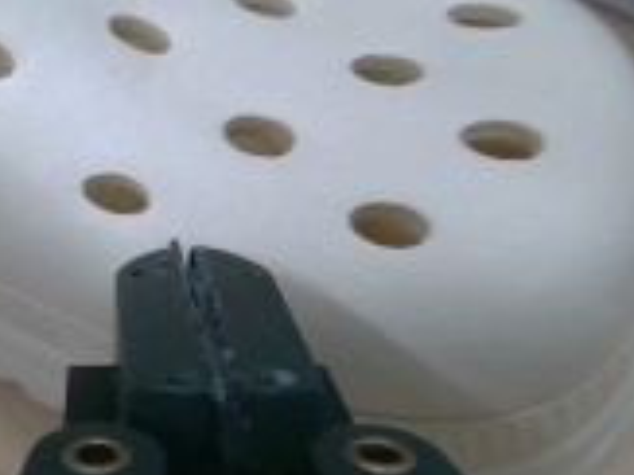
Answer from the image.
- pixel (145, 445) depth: 7 centimetres
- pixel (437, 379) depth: 12 centimetres
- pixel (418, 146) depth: 13 centimetres
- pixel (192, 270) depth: 11 centimetres
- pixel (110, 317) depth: 12 centimetres
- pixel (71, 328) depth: 13 centimetres
